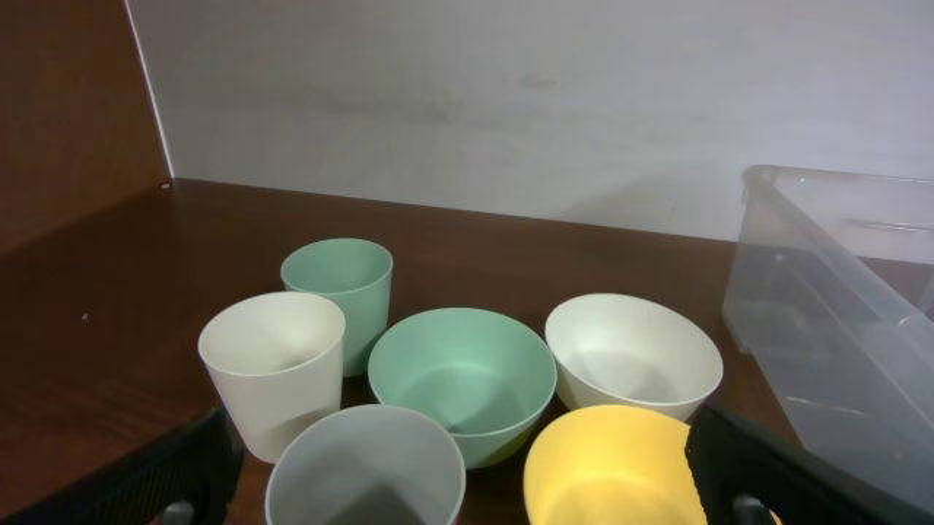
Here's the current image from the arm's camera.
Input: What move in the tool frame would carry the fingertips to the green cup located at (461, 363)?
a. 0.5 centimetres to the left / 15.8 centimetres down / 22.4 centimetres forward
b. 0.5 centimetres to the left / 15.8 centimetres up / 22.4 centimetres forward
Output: a
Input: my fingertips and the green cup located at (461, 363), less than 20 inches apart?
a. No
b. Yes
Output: b
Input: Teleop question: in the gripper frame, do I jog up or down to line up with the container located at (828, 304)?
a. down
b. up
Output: a
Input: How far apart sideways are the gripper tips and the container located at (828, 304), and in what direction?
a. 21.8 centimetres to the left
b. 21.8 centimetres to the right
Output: b
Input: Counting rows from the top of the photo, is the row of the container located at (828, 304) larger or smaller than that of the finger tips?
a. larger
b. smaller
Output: b
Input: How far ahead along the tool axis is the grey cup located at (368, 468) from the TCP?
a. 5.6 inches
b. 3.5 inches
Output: b
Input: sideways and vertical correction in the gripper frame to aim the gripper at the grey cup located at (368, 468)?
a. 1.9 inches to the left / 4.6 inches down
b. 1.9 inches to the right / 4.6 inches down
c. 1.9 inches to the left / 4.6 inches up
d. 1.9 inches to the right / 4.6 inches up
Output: a
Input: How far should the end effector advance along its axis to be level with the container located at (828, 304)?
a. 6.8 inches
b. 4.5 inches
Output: a
